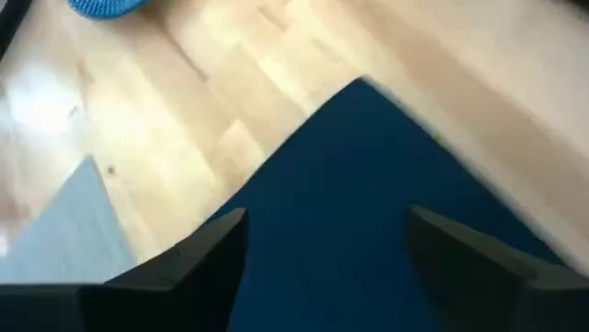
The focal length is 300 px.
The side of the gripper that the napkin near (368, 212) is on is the right.
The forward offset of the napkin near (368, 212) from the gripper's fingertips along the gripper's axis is seventy millimetres.
